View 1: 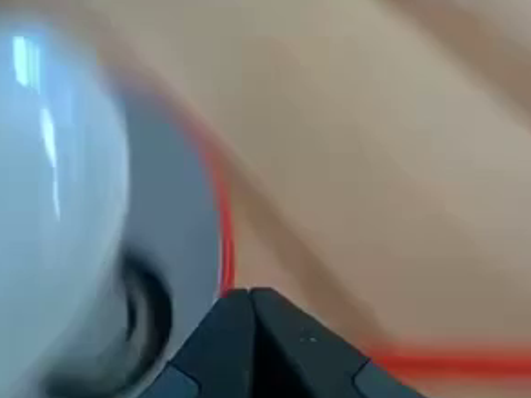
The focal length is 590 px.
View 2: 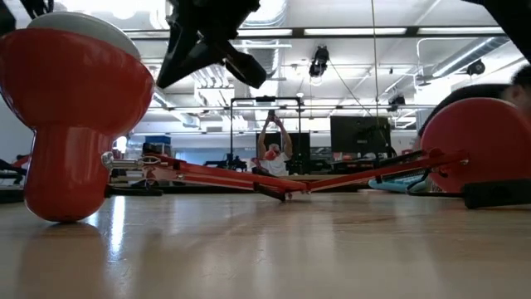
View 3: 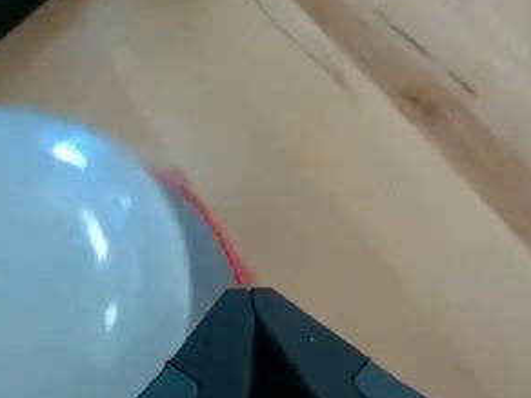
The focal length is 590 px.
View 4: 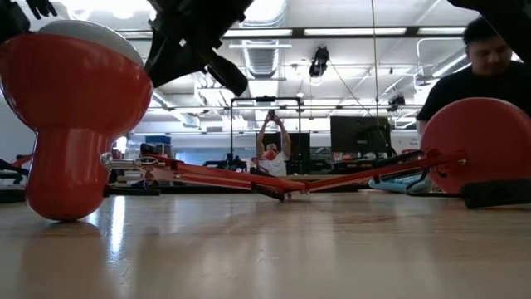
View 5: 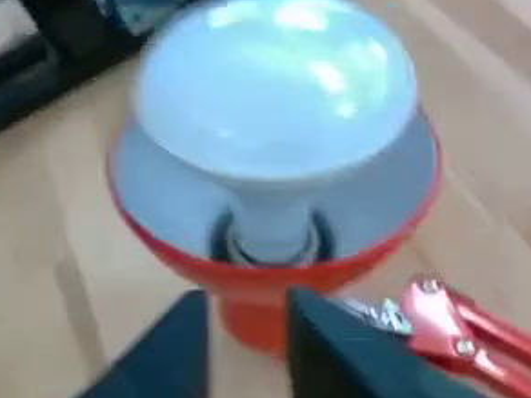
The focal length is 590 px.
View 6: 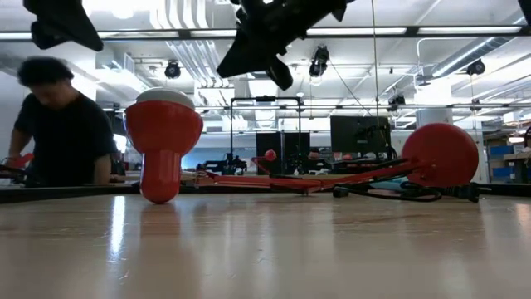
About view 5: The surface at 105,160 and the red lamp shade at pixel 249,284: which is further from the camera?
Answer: surface at 105,160
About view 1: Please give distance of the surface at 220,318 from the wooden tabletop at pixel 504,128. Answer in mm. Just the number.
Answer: 181
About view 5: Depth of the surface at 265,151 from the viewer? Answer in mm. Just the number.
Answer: 175
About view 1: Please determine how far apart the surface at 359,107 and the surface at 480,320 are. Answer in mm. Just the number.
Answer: 97
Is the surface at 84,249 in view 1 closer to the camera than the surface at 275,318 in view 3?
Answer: no
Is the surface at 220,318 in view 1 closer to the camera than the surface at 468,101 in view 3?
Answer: yes
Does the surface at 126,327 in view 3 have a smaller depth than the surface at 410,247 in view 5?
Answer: yes
